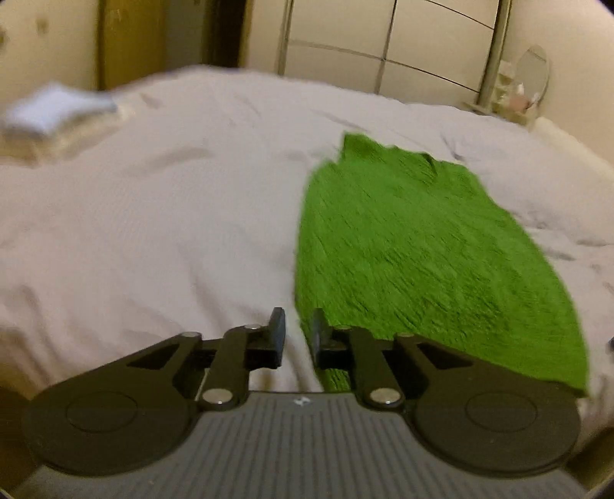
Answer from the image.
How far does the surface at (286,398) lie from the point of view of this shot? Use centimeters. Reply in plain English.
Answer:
6.1 cm.
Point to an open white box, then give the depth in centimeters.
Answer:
I can't see the open white box here.
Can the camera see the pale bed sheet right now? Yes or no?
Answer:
Yes.
